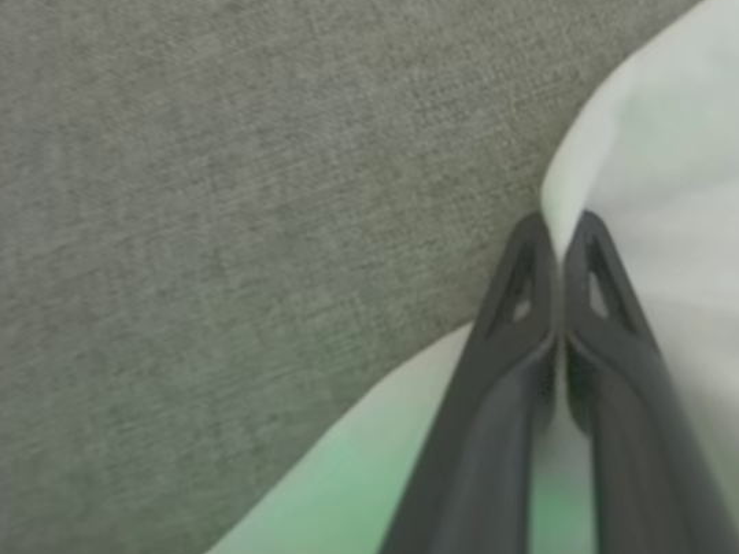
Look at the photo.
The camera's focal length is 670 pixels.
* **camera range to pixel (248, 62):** 11.5cm
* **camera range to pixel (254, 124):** 11.5cm
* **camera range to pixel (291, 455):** 11.3cm
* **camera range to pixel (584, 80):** 9.8cm
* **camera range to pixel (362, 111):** 10.9cm
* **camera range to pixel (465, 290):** 10.4cm
